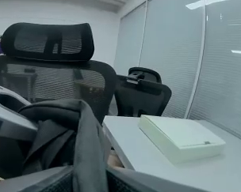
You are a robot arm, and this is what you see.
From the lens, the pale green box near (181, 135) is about 399 millimetres away.
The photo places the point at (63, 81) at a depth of 363 millimetres.
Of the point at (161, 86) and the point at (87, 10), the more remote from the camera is the point at (87, 10).
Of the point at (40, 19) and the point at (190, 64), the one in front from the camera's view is the point at (190, 64).
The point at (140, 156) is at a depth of 327 millimetres.
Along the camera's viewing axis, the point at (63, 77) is 365 millimetres out.
